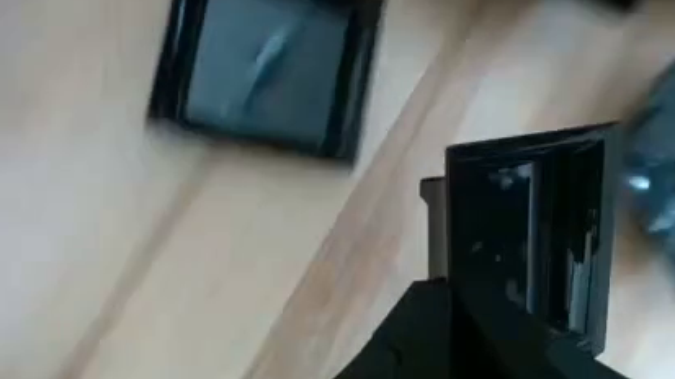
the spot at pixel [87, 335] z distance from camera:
16cm
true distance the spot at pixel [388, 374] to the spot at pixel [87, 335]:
13cm
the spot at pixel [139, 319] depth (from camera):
16cm
